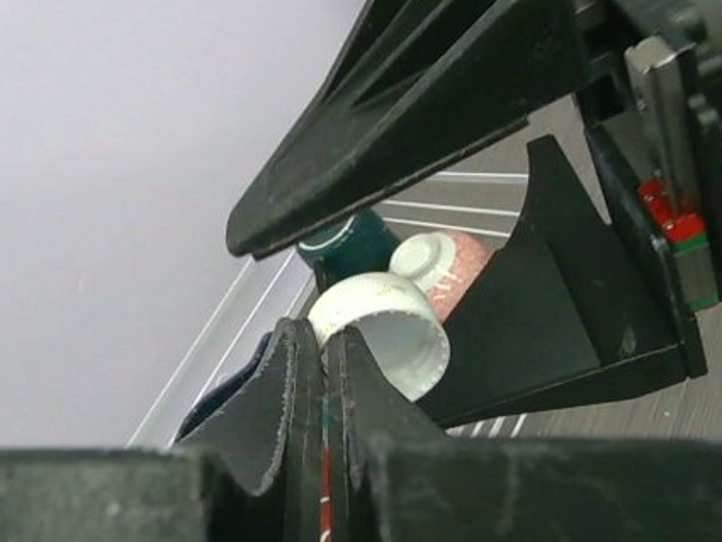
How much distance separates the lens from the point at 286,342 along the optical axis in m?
0.129

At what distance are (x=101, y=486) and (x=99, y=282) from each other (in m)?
0.645

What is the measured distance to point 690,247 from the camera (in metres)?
0.150

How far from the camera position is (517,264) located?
207 millimetres

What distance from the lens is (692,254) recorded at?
151 mm

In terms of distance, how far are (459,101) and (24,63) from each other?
0.563m

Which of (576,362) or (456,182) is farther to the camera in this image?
(456,182)

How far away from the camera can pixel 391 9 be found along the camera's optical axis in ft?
0.510

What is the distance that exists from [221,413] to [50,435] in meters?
0.603

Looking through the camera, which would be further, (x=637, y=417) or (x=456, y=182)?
(x=456, y=182)

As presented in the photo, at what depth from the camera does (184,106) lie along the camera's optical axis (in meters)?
0.670

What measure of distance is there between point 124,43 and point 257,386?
60.6 cm

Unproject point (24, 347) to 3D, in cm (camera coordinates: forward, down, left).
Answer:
(59.2, 6.9, 30.4)

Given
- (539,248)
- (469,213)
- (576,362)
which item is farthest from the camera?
(469,213)

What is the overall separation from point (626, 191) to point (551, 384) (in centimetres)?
5.4

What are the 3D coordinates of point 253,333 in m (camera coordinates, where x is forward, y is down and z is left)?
(0.730, 0.069, 0.117)

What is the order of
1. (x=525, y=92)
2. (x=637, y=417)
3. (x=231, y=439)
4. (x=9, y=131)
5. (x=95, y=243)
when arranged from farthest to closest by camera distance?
(x=95, y=243) > (x=9, y=131) > (x=637, y=417) > (x=525, y=92) > (x=231, y=439)

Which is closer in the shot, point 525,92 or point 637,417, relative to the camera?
point 525,92

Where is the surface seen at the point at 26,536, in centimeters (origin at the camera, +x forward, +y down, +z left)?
(3.1, 1.3, 1.6)

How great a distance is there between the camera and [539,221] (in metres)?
0.214

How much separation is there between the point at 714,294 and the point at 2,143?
1.880ft

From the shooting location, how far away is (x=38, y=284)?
1.948ft

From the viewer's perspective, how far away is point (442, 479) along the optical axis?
0.115ft
